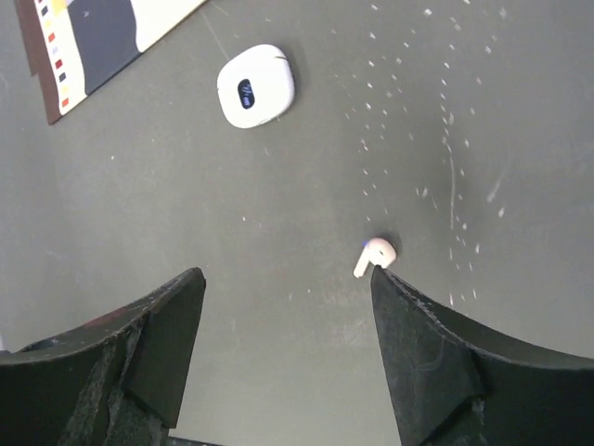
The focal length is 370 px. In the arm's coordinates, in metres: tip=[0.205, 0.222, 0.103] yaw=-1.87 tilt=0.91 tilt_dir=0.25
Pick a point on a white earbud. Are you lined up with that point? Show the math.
White earbud: pixel (378, 251)
Going straight down, the gripper lands at: (366, 245)
Offset right in the image ≈ 0.008 m
Offset up in the image ≈ -0.003 m
Image right, in the arm's axes = (cos(yaw), sin(yaw)) = (cos(-1.87), sin(-1.87)) = (-0.295, -0.956)
Image up, in the arm's axes = (-sin(yaw), cos(yaw)) = (0.956, -0.295)
Move = offset right × image right + offset up × image up = 0.008 × (-0.295, -0.956) + (-0.003) × (0.956, -0.295) = (-0.005, -0.007) m
Goal = tip + move = (0.205, 0.222) + (-0.005, -0.007) = (0.200, 0.215) m
Distance to move = √((-0.005)² + (-0.007)²) = 0.009 m
Lined up (within 0.02 m)? 0.009 < 0.02, so yes
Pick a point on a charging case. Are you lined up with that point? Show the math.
Charging case: pixel (254, 84)
Going straight down, the gripper lands at: (366, 245)
Offset right in the image ≈ -0.069 m
Offset up in the image ≈ 0.097 m
Image right, in the arm's axes = (cos(yaw), sin(yaw)) = (cos(-1.87), sin(-1.87)) = (-0.295, -0.956)
Image up, in the arm's axes = (-sin(yaw), cos(yaw)) = (0.956, -0.295)
Move = offset right × image right + offset up × image up = -0.069 × (-0.295, -0.956) + 0.097 × (0.956, -0.295) = (0.113, 0.037) m
Goal = tip + move = (0.205, 0.222) + (0.113, 0.037) = (0.318, 0.259) m
Distance to move = √(0.113² + 0.037²) = 0.119 m
Lined up (within 0.02 m)? 0.119 ≥ 0.02, so no
